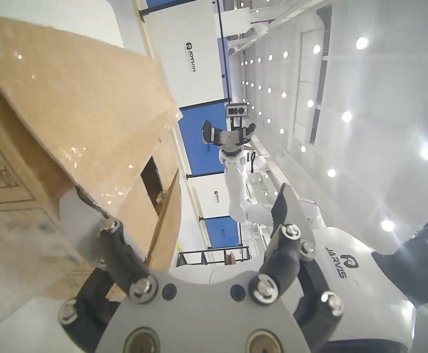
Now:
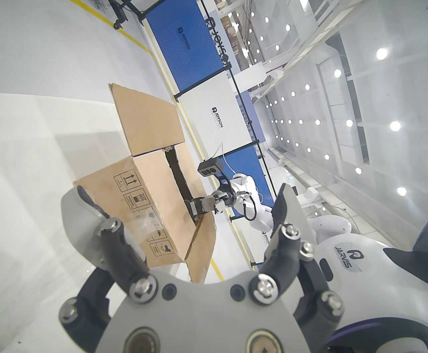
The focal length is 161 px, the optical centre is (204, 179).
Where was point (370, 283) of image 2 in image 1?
[366, 299]
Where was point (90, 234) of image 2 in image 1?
moved
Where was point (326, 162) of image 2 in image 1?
[280, 135]
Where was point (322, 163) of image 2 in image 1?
[276, 136]
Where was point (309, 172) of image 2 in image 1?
[263, 142]
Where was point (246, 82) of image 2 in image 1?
[227, 27]
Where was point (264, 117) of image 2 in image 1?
[237, 75]
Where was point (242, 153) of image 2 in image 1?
[211, 108]
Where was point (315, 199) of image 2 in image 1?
[262, 167]
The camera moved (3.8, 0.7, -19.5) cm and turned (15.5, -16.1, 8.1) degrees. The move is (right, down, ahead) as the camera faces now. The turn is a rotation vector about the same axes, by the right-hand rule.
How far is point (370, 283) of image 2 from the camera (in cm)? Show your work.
Match in image 1: (366, 299)
Lens distortion: too large to triangulate
Estimated depth ~ 30.0 cm
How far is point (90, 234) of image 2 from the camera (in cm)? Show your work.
Match in image 1: it moved, so can't triangulate
Estimated depth ~ 7.8 cm
